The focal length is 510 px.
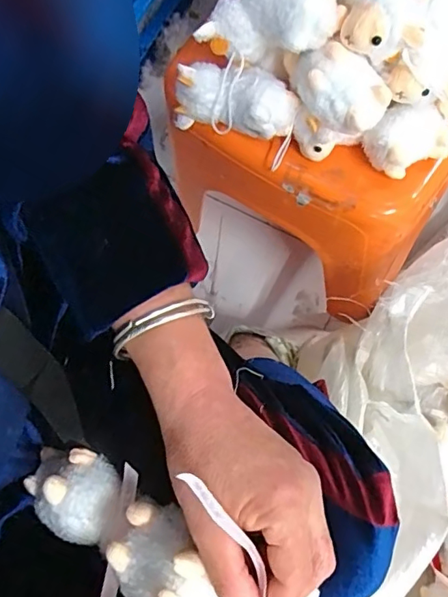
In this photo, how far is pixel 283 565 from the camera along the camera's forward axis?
265mm

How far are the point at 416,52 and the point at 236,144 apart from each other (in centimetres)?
19.5

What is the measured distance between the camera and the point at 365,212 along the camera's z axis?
516 millimetres

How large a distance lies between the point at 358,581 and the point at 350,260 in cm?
37.1

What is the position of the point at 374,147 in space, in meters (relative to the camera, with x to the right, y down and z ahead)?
(0.155, -0.150, 0.496)

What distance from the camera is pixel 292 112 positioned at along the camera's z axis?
48.8 centimetres

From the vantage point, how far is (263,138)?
518mm

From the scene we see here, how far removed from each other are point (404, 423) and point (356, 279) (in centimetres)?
18.7

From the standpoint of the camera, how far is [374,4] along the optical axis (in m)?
0.404

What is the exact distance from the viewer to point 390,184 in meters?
0.513

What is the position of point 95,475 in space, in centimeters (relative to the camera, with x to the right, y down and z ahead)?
(-8.6, 12.6, 37.6)

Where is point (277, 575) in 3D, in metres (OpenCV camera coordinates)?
(0.031, 0.147, 0.267)

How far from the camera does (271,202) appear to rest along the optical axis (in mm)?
578

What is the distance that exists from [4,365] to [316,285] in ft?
1.773

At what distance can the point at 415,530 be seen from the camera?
1.752 ft

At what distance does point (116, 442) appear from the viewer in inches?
15.43
